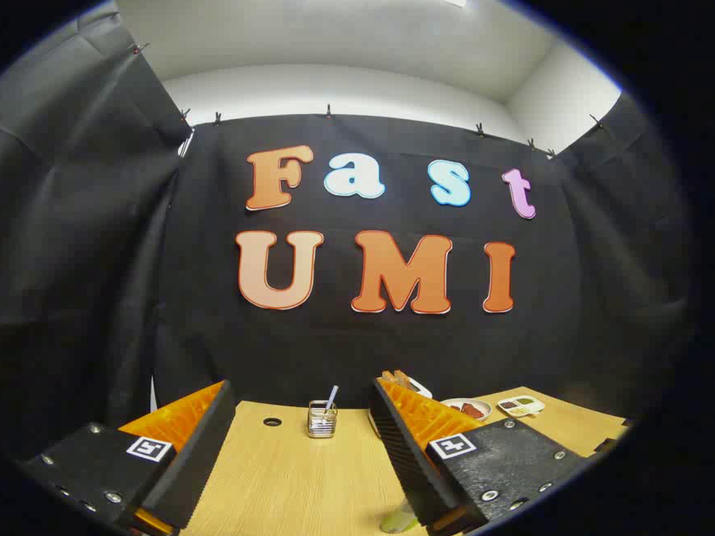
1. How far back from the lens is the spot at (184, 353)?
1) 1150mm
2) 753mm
2)
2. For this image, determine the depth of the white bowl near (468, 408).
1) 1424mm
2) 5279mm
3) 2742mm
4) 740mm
4)
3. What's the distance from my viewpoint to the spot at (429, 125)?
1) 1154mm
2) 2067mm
1)
